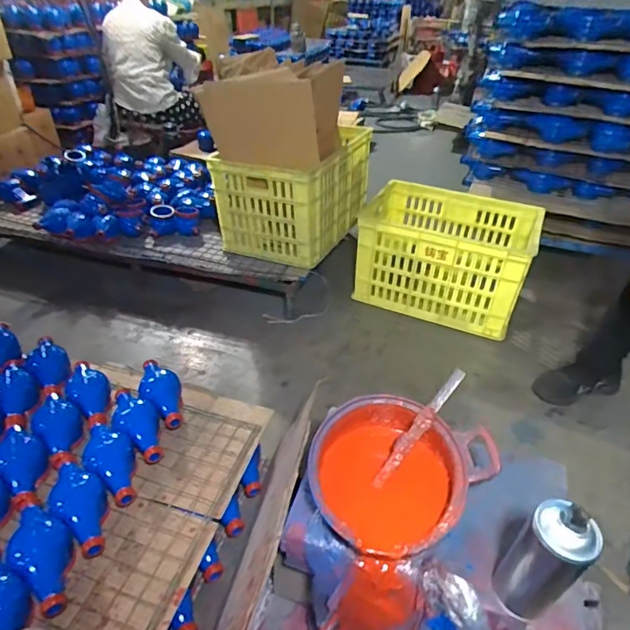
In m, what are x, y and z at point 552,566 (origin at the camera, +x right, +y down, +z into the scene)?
(0.257, 0.272, 0.486)

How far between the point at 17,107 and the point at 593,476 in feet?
9.319

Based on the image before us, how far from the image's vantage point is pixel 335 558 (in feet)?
1.896

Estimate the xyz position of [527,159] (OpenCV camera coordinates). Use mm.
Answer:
(757, -556, 1602)

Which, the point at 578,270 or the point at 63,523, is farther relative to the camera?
the point at 578,270

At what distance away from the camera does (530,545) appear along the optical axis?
0.492 m

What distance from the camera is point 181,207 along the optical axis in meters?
1.691

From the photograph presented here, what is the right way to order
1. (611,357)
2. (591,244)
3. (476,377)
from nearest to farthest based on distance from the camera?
1. (611,357)
2. (476,377)
3. (591,244)

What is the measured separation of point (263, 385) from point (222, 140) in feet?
2.434

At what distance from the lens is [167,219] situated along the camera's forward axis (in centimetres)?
166.1

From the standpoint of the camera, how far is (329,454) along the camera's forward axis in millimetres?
649

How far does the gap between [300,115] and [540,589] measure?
1.161 metres

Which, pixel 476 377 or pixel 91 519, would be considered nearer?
pixel 91 519

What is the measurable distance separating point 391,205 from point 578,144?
64.1cm

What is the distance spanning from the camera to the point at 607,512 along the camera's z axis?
3.102ft

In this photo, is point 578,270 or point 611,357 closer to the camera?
point 611,357

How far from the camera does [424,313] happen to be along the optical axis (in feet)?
4.826

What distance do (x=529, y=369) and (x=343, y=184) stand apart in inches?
32.45

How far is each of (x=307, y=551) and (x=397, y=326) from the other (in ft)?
3.106

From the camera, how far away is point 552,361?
1.311 metres

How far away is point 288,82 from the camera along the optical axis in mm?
1176

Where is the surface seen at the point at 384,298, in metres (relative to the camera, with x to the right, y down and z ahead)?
(0.231, -0.054, 1.495)

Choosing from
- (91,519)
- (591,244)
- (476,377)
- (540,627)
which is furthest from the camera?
(591,244)
